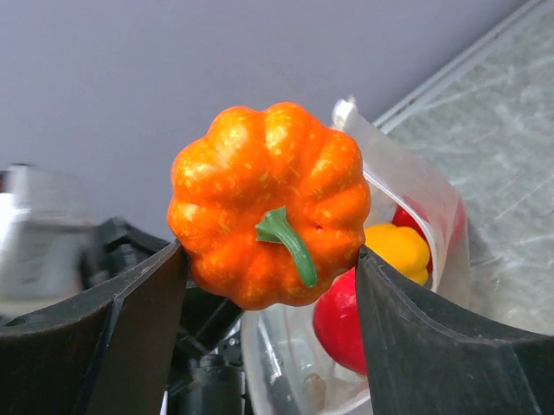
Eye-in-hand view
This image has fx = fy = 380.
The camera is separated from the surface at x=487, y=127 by 45.1 cm.
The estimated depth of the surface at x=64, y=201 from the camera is 15.4 cm.
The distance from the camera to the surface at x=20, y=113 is 41.0 cm.
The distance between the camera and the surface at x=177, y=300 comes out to 12.8 cm.
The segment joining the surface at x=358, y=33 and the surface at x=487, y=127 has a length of 20.0 cm.
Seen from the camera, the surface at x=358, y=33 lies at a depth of 47.7 cm.
